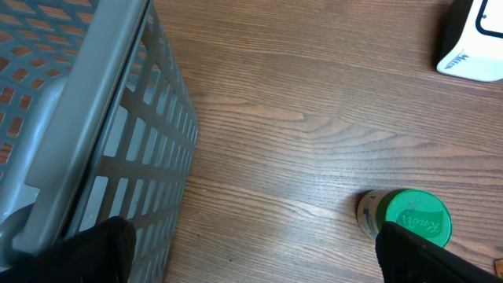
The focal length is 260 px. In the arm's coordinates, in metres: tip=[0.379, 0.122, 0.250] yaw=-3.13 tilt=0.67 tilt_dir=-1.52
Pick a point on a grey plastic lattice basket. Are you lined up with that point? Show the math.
Grey plastic lattice basket: pixel (98, 126)
Going straight down, the gripper lands at: (257, 207)
Gap right in the picture ≈ -0.051 m
Gap up in the picture ≈ 0.036 m
Picture right, in the arm's axes = (cos(yaw), sin(yaw)) = (cos(-3.13), sin(-3.13)) = (-1.000, -0.012)
Picture up, in the arm's axes = (-sin(yaw), cos(yaw)) = (0.012, -1.000)
Move = gap right × picture right + gap up × picture up = -0.051 × (-1.000, -0.012) + 0.036 × (0.012, -1.000) = (0.051, -0.035) m
Target = tip + move = (0.379, 0.122) + (0.051, -0.035) = (0.430, 0.087) m
Distance to move = √(0.051² + (-0.035)²) = 0.062 m
Lined up (within 0.02 m)? 0.062 ≥ 0.02, so no
